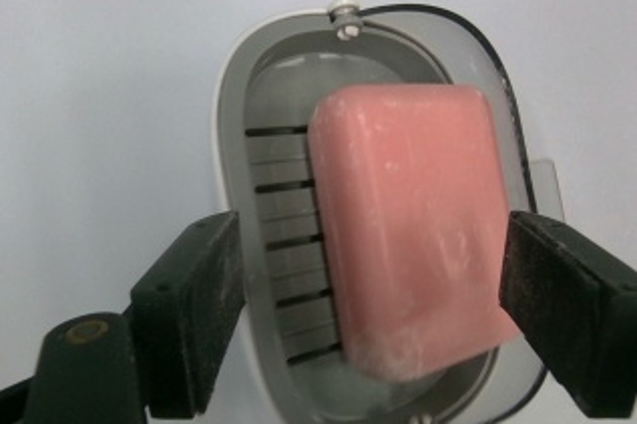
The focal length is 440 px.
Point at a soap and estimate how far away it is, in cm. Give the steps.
Position in the image: (412, 199)
Opposite edges: (393, 85), (440, 369)
Apparent size = √((440 - 393)² + (369 - 85)²) = 288 px
Actual size ≈ 8.8 cm
Depth = focal length · actual size / apparent size = 440 · 8.8 / 288 = 13.4 cm
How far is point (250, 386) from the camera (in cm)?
16.8
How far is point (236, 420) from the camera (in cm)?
16.8
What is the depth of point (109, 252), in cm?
16.9
